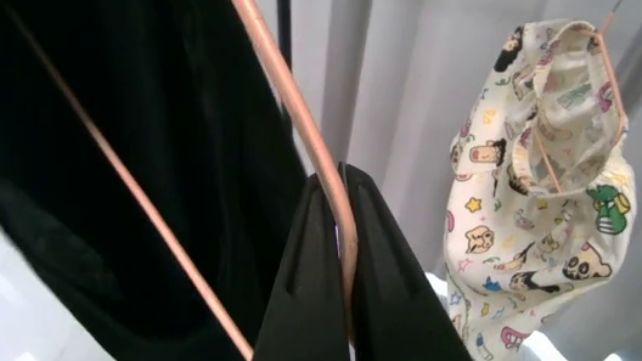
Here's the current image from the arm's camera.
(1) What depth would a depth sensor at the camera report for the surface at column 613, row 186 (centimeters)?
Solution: 35.2
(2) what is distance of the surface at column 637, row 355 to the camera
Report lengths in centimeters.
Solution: 103.9
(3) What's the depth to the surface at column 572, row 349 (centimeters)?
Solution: 115.3
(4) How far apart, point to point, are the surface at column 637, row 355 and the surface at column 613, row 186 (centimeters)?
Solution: 99.4
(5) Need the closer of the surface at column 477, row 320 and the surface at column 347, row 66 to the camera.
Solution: surface at column 477, row 320
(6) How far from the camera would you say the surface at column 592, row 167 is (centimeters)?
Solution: 40.3
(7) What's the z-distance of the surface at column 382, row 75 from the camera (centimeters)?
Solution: 106.9
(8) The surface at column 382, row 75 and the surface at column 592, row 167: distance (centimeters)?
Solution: 72.6
